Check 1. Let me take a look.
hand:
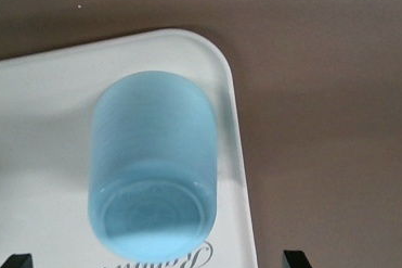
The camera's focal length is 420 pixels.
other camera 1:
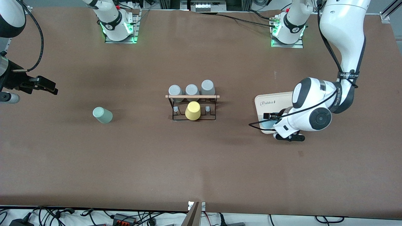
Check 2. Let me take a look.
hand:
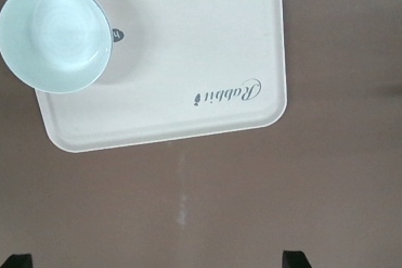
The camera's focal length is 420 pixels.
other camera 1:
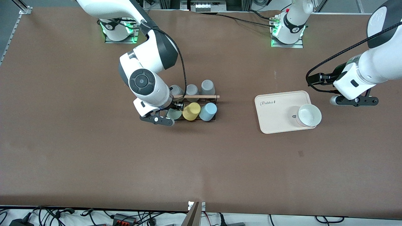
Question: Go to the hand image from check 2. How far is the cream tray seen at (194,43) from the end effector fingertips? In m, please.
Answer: ~0.367 metres

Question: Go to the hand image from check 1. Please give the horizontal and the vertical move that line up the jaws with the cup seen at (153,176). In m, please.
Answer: left: 0.003 metres, up: 0.032 metres

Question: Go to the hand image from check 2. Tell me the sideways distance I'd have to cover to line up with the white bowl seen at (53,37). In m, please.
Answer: left: 0.142 metres

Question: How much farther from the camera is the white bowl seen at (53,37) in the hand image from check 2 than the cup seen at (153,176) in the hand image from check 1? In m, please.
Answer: 0.313 metres

